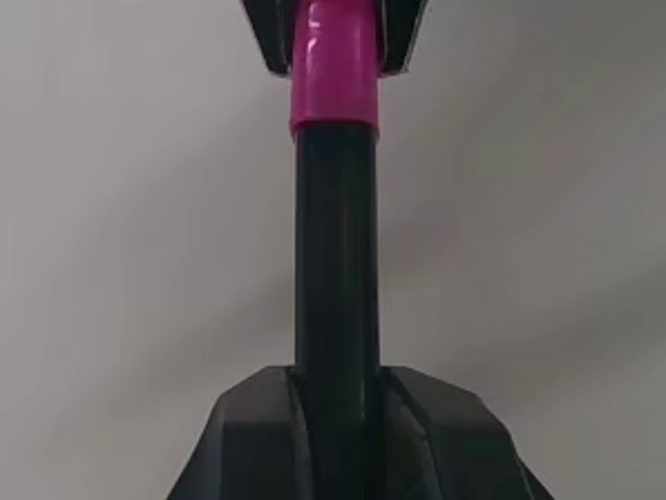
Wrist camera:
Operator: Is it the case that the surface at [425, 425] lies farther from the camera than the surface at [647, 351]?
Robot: no
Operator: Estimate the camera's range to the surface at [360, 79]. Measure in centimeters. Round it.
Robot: 11 cm
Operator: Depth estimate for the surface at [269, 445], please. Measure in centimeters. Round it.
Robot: 7 cm
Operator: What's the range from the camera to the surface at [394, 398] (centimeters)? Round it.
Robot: 9 cm
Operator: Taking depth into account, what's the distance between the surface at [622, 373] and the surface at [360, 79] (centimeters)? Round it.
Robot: 10 cm
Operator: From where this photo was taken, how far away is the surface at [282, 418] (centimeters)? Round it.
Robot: 8 cm
